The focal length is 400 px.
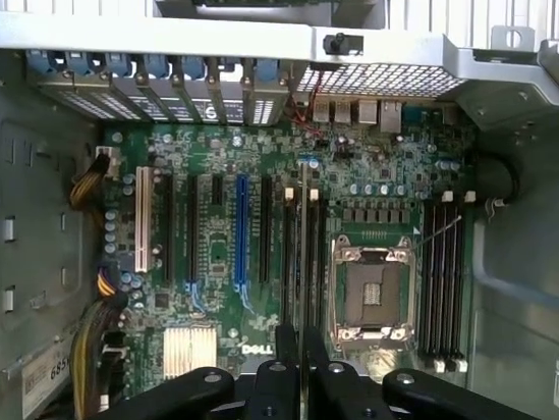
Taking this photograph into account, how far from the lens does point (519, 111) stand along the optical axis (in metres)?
0.255

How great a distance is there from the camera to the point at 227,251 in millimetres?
343

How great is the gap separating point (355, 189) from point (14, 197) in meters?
0.246

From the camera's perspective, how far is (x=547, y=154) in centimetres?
27.4

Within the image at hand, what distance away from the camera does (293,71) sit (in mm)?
243

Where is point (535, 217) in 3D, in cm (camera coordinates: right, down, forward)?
(18.2, 0.5, 28.9)

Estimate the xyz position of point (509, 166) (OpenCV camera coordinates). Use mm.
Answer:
(176, -33, 311)

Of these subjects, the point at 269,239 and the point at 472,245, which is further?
the point at 472,245

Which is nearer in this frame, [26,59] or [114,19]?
[114,19]

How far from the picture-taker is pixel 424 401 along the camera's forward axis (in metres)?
0.093

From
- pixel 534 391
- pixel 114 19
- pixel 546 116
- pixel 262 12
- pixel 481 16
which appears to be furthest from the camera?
pixel 481 16

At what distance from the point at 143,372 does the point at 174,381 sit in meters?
0.276

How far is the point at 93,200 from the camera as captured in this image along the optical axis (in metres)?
0.318

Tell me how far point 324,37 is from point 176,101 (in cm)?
11.5

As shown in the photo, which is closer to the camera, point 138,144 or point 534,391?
point 534,391

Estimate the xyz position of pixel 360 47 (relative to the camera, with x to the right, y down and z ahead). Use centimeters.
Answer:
(3.9, -7.9, 19.6)

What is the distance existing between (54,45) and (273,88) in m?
0.113

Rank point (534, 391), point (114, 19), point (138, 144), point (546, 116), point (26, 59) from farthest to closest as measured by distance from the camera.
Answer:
point (138, 144), point (534, 391), point (546, 116), point (26, 59), point (114, 19)

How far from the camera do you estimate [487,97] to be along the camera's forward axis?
0.885 feet

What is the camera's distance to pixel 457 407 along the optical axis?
88 millimetres

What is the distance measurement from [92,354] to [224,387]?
0.652ft

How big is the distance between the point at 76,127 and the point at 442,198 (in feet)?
0.975

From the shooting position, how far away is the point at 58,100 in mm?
254
